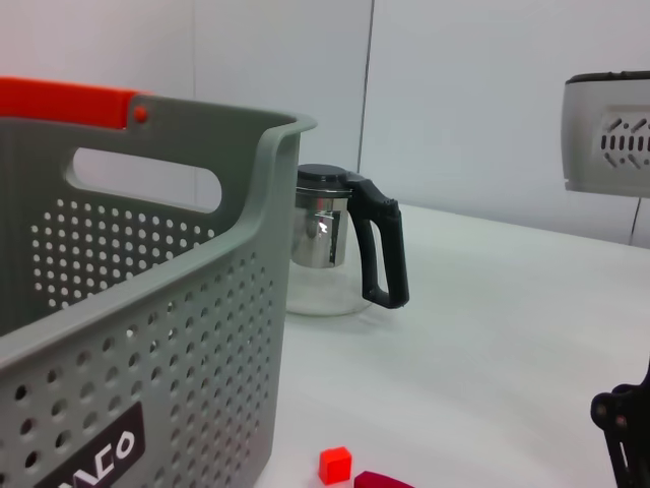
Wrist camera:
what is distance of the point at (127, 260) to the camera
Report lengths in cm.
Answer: Roughly 39.4 centimetres.
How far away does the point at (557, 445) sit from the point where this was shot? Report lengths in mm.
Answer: It's roughly 394 millimetres from the lens.
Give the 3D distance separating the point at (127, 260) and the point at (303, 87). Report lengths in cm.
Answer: Roughly 46.3 centimetres.
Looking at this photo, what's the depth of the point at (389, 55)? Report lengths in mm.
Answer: Somewhere near 894 millimetres.
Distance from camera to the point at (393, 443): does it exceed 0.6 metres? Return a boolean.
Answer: False
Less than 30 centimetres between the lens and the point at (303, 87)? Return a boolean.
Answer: False
